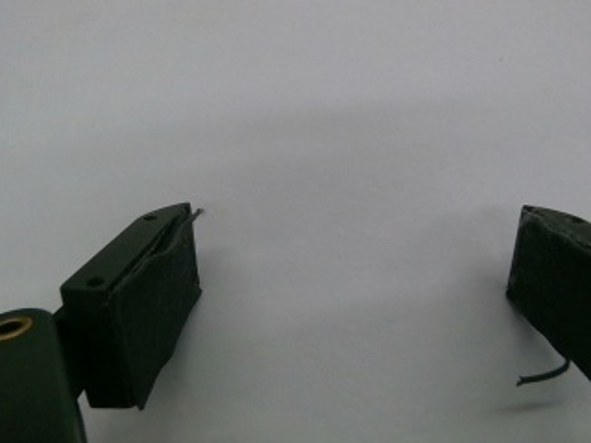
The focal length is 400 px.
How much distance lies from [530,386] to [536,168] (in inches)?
3.43

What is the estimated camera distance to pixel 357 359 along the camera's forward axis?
0.406 feet

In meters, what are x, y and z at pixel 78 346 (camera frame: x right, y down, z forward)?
(-0.038, 0.022, 0.072)

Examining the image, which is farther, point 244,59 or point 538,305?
point 244,59

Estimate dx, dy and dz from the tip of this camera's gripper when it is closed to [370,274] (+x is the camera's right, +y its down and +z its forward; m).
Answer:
(0.010, 0.010, 0.021)

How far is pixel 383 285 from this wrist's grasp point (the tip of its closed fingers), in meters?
0.03

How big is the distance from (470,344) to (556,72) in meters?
0.12

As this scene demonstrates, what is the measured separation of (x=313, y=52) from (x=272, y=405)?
0.14m

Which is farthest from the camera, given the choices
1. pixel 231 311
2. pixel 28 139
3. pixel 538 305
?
pixel 28 139

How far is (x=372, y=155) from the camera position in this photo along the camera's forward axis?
153mm

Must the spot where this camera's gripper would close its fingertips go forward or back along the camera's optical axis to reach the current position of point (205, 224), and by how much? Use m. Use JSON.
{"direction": "forward", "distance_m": 0.033}

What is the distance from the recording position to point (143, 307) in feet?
0.26

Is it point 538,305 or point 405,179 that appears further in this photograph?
point 405,179

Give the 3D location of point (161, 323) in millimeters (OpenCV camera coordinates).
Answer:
(-28, 22, 86)

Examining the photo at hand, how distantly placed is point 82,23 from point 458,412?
0.23 m

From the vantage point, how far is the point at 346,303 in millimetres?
130

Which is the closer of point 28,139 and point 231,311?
point 231,311

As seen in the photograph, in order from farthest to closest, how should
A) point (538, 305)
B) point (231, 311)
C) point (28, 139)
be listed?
point (28, 139)
point (231, 311)
point (538, 305)

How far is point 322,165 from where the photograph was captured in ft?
0.51

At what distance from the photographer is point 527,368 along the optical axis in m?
0.10

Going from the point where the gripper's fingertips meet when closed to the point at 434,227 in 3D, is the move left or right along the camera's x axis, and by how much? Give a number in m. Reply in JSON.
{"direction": "right", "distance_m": 0.034}

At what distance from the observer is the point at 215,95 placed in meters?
0.17

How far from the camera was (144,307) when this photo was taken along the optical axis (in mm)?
79

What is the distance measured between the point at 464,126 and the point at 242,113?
3.53 inches

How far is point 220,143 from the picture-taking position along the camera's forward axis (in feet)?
0.53

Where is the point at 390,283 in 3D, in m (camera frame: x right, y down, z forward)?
(0.032, 0.021, 0.132)
